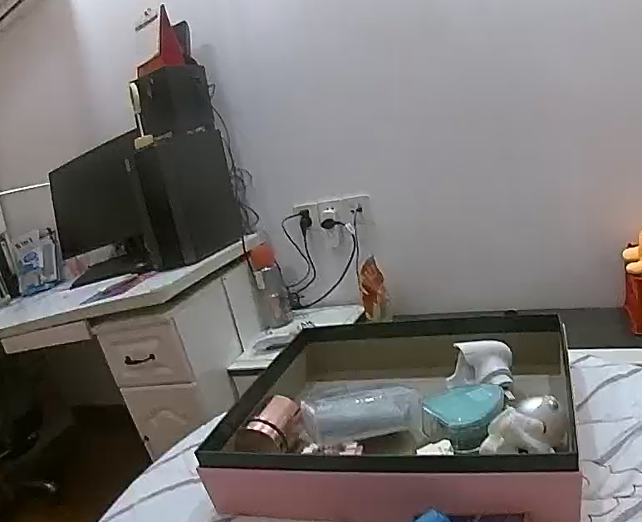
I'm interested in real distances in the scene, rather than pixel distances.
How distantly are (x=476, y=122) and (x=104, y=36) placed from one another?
1.429 m

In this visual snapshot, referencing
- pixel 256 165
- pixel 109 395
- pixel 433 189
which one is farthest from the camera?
pixel 109 395

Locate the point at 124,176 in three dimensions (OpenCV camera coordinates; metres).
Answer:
(-0.663, -0.313, 1.643)

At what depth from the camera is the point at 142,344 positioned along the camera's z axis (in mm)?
1301

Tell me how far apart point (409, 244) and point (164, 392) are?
823 mm

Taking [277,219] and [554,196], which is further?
[277,219]

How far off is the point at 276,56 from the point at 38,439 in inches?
65.12

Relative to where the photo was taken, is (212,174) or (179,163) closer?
(179,163)

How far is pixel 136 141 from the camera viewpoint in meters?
1.400

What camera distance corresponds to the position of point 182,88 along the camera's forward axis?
1.435 metres

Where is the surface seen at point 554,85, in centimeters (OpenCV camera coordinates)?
(60.0, -52.0, 125.9)

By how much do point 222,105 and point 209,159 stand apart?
23.4cm

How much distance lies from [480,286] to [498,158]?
0.388 meters

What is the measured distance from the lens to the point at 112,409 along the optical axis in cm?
229.3

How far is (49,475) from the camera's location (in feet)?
6.242

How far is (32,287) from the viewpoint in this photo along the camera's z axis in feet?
7.083

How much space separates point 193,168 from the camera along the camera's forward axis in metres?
1.466

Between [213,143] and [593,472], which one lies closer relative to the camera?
[593,472]

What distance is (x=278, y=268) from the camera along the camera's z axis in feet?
5.378

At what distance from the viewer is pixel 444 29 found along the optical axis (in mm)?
1334

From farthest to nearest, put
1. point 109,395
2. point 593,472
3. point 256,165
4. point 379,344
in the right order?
point 109,395 > point 256,165 > point 379,344 > point 593,472

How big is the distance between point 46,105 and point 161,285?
4.279 ft

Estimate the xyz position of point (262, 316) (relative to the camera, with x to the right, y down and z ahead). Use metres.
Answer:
(-0.187, 0.169, 1.615)
